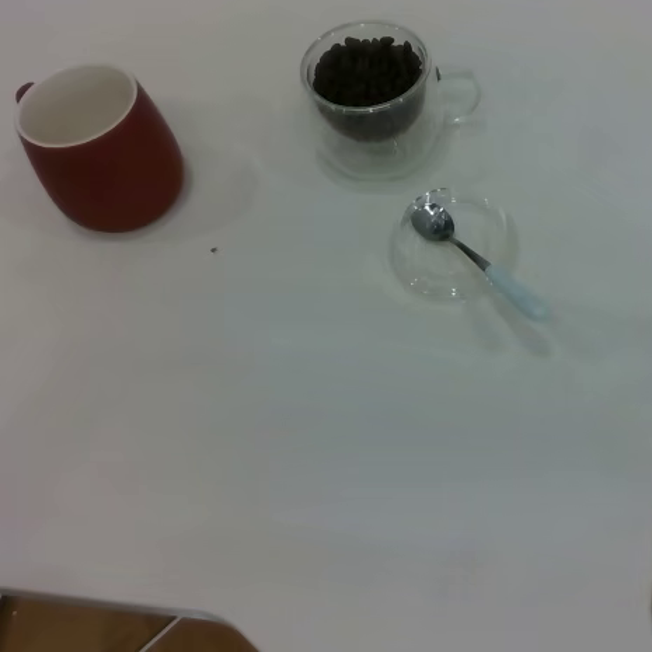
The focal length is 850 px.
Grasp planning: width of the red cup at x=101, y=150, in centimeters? About 9.0 cm.
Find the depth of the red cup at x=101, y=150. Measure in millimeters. It's roughly 544 mm from the lens.
